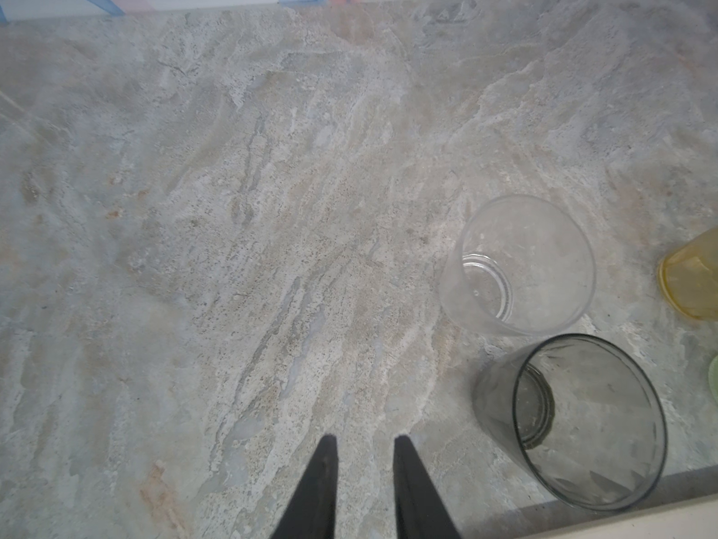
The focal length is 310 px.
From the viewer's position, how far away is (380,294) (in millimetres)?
238

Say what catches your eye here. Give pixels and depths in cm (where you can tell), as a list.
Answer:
- smoky grey glass [590, 422]
- marble tabletop [221, 233]: 25.1 cm

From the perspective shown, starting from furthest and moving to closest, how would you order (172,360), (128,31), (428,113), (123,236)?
(128,31) → (428,113) → (123,236) → (172,360)

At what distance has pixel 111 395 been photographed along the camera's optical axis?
0.712 ft

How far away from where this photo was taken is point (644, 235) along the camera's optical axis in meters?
0.253

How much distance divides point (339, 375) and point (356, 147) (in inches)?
7.09

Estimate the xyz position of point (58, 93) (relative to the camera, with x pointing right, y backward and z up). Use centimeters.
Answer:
(-26.7, -28.6, 14.7)

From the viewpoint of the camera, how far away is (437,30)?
0.312 metres

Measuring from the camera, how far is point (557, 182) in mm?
266

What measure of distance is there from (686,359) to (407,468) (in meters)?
0.282

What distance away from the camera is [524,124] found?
0.282 metres

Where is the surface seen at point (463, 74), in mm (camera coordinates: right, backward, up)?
(102, -297, 175)

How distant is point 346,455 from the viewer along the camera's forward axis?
0.206m

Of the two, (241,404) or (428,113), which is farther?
(428,113)

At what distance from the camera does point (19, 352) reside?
225 millimetres

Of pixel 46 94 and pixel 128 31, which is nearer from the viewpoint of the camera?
pixel 46 94

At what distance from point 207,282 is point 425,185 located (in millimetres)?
191

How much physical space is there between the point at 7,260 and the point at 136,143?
0.412 feet
